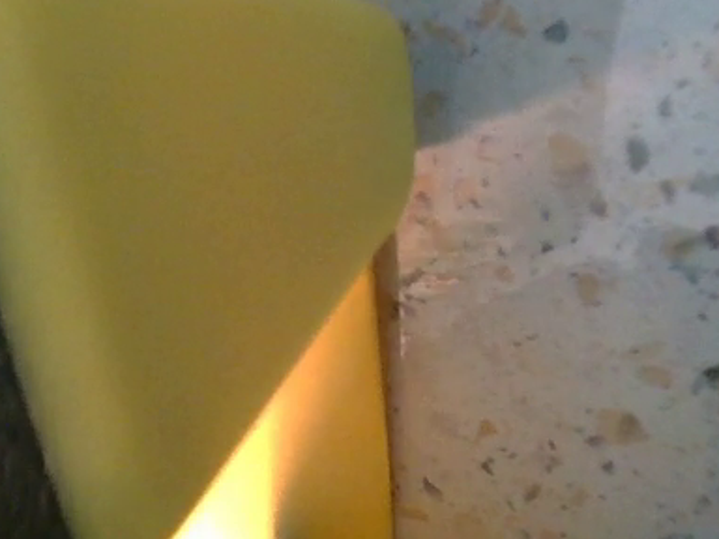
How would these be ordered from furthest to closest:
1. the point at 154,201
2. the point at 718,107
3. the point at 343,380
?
the point at 343,380, the point at 718,107, the point at 154,201

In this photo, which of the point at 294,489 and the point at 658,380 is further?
the point at 294,489

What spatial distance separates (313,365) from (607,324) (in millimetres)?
31

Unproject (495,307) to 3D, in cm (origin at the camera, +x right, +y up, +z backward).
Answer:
(1.2, -0.4, -6.8)

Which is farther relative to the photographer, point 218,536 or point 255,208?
point 218,536

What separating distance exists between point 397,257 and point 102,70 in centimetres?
4.5

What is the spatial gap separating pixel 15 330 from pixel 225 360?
12 millimetres

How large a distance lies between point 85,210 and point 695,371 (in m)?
0.050

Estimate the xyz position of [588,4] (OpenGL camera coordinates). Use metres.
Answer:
(0.017, 0.020, -0.058)

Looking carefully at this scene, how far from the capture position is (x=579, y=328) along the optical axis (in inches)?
2.54

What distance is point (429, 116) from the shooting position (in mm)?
67

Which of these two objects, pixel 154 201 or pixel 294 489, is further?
pixel 294 489

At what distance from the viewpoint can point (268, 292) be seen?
4.2cm

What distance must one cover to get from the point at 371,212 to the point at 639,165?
0.83 inches

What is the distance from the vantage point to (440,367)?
0.238 feet

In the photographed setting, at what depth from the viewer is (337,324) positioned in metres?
0.076

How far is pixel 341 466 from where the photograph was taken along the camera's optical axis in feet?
0.268

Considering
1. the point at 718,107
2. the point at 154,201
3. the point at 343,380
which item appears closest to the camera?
the point at 154,201

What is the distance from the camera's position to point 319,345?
7.8 cm

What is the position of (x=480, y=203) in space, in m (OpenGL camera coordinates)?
(0.010, 0.006, -0.066)

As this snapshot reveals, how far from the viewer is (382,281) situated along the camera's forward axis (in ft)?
0.241

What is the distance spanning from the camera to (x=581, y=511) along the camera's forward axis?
6.8 centimetres

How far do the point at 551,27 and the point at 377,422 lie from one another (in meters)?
0.041
